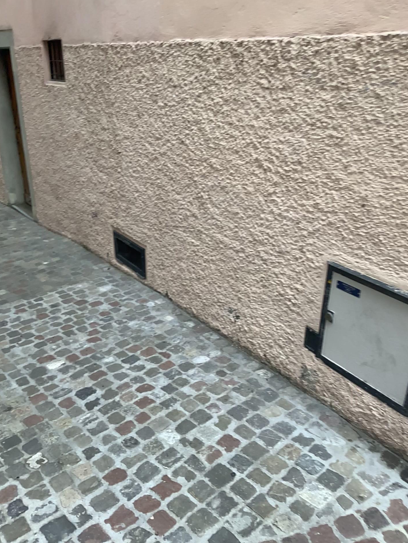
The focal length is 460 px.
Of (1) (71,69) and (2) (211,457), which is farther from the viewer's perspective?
(1) (71,69)

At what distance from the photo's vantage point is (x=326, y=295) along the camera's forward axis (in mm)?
2204

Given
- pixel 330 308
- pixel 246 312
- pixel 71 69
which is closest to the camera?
pixel 330 308

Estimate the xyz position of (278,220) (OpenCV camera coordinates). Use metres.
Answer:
(0.39, -0.27, 2.40)

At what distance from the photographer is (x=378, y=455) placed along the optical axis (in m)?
2.07

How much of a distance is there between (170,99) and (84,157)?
1.43 meters

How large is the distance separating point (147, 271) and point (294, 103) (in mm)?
1979

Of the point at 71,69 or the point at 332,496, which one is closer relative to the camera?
the point at 332,496

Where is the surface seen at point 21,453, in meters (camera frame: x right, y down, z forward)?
(-0.82, 0.82, 2.09)

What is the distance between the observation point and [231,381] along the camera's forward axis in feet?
8.56

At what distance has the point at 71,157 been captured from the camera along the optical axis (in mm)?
4297

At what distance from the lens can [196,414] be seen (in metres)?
2.33

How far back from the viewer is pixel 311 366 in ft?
7.97

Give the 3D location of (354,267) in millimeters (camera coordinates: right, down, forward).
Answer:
(671, -17, 2056)

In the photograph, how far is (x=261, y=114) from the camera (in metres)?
2.32

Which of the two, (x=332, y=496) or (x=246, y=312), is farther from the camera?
(x=246, y=312)

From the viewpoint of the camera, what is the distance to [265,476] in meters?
1.95

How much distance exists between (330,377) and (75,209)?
3.12 m

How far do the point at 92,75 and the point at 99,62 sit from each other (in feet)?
0.40

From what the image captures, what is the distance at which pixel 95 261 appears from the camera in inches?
178

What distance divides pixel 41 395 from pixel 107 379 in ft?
1.19

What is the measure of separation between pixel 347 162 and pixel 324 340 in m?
0.88

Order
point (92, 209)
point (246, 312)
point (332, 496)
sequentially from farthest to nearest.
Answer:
point (92, 209) → point (246, 312) → point (332, 496)
